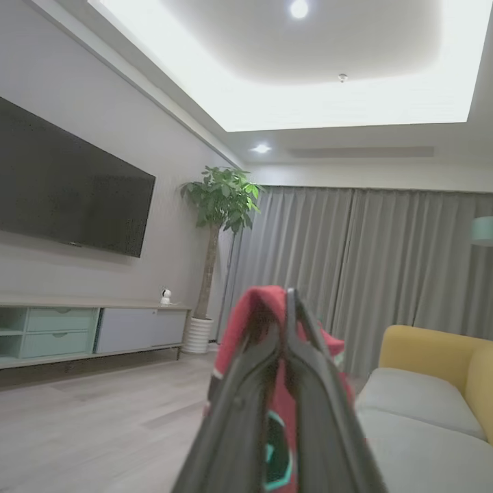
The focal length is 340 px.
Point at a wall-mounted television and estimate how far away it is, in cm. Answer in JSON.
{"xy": [60, 181], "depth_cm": 219.6}
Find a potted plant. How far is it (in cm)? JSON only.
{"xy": [220, 198], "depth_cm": 341.5}
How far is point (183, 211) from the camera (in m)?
3.396
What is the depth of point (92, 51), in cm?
232.0
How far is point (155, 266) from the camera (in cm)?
310.1
